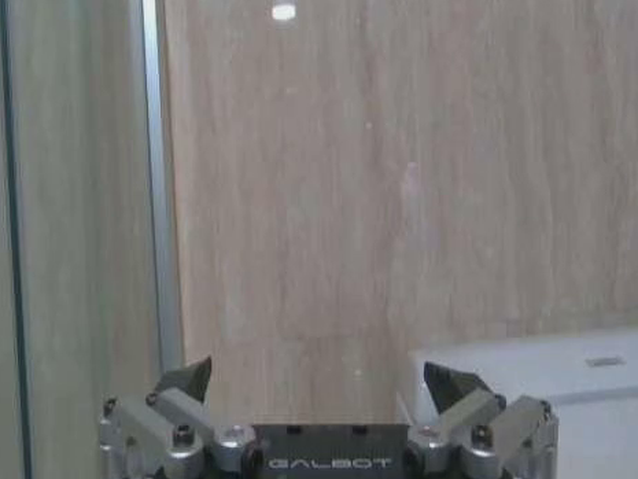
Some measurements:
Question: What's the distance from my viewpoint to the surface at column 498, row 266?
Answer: 78.3 cm

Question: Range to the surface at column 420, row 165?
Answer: 79.3 cm

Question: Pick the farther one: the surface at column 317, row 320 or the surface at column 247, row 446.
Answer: The surface at column 317, row 320

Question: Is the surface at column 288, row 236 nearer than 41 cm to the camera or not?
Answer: No

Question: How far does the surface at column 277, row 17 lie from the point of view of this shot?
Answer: 80.9 cm

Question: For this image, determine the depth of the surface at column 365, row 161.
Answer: 79.4 cm

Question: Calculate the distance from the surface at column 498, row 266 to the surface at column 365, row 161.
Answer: 27.1 cm

